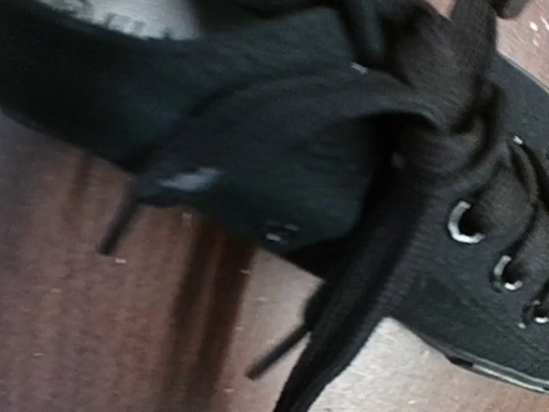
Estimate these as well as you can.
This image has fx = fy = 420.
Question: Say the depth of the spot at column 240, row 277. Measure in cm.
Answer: around 12.0 centimetres

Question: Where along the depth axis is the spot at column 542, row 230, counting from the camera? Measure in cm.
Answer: around 7.8 centimetres

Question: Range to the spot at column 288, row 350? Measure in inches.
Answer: around 4.8 inches

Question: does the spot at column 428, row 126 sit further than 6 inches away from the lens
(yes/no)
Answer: no

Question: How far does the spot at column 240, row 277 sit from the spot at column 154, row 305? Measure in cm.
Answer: around 2.7 centimetres

